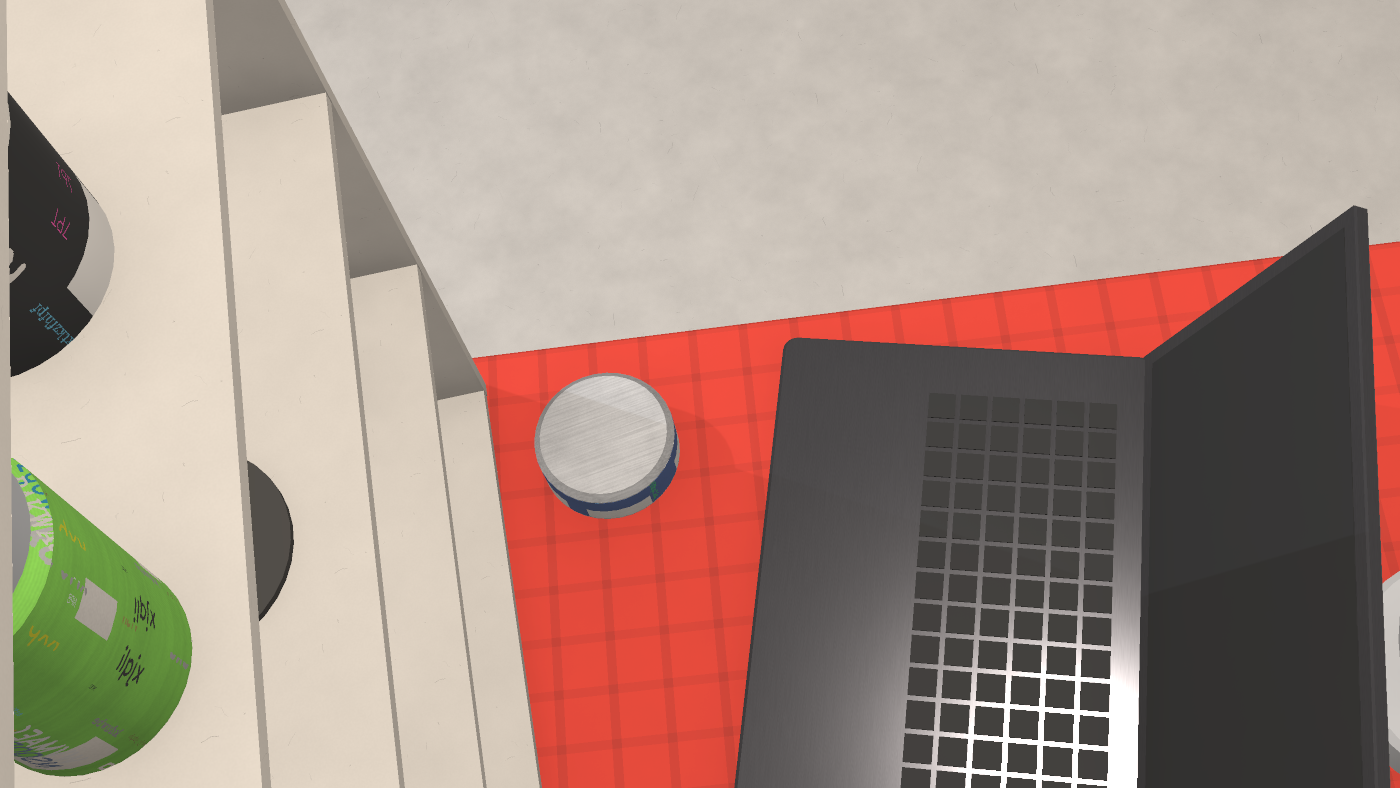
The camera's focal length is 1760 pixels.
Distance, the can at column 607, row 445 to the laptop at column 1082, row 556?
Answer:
28.4 centimeters.
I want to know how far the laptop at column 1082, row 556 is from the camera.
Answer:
101.4 centimeters.
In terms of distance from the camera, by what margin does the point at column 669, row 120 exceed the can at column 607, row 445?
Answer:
100.5 centimeters.
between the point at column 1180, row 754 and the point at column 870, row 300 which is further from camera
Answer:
The point at column 870, row 300.
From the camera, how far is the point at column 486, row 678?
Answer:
102.7 centimeters.
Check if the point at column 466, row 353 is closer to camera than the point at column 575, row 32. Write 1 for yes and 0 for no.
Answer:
1
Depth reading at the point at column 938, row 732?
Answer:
98.1 centimeters.
